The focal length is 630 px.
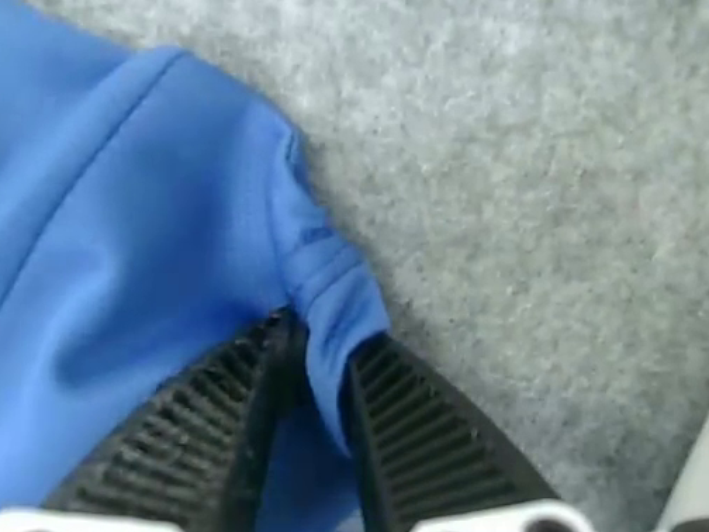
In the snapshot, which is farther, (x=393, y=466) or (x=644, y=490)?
(x=644, y=490)

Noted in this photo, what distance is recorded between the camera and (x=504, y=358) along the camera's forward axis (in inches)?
5.29

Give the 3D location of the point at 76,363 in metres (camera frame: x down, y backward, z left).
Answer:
(0.018, -0.121, 0.052)

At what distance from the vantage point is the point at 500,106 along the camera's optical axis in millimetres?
123

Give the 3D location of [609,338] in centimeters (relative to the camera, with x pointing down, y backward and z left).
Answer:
(1.5, -13.3, -5.4)

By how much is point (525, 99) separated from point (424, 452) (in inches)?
2.77

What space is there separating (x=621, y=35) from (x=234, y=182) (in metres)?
0.08

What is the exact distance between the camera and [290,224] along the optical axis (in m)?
0.12

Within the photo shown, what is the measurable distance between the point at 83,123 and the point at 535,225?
0.291ft

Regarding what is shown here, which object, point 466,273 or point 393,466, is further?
point 466,273

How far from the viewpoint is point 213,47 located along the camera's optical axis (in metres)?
0.12

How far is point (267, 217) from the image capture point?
124mm

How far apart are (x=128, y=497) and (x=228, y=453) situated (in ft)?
0.05

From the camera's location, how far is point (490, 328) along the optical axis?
0.13 meters

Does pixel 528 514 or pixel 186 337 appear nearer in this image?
pixel 528 514

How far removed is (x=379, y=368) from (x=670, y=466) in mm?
74

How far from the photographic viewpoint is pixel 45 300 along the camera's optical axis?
12.1cm

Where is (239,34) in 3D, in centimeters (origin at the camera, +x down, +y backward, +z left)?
(-4.4, -12.2, 2.2)

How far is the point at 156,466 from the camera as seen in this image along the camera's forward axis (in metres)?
0.09

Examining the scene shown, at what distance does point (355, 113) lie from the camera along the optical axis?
0.12 m

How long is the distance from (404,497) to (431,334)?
5.0cm
